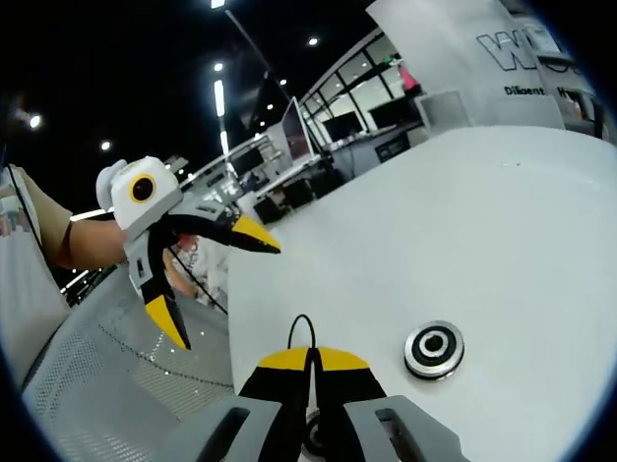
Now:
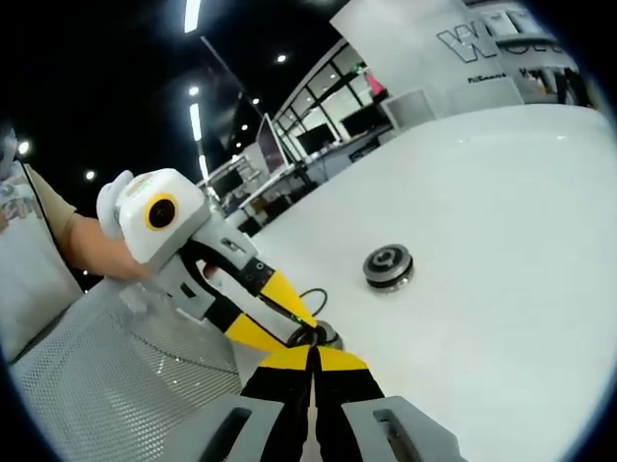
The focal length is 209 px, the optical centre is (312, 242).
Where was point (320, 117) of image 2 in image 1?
[348, 104]
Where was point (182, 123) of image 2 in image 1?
[205, 99]
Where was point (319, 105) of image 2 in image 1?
[348, 92]
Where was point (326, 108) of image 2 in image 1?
[355, 96]
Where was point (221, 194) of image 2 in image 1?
[240, 171]
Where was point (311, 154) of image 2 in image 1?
[336, 141]
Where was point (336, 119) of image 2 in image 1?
[364, 108]
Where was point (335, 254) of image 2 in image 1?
[365, 293]
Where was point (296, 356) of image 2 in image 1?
on the gripper
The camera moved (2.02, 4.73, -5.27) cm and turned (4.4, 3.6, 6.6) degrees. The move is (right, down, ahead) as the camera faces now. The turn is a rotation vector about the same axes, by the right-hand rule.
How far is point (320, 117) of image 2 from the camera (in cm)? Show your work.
Same point in image 1: (348, 104)
Lens distortion: too large to triangulate
Depth ≈ 293.0 cm
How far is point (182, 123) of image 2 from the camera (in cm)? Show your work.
Same point in image 1: (205, 99)
Lens distortion: too large to triangulate
Depth ≈ 204.6 cm
